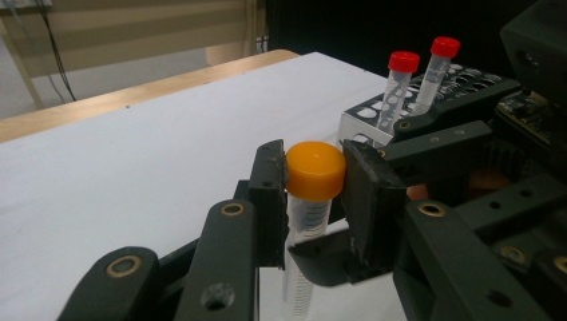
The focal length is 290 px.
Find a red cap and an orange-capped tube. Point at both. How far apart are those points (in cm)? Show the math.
Red cap: at (404, 59), depth ≈ 21.7 cm
Orange-capped tube: at (316, 159), depth ≈ 9.9 cm
Gap across the image ≈ 11.0 cm
Depth gap = 21.7 - 9.9 = 11.8 cm
Total distance = √(gap across the image² + depth gap²) = √(11.0² + 11.8²) = 16.1 cm
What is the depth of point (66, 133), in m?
0.339
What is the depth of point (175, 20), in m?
1.454
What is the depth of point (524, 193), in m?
0.095
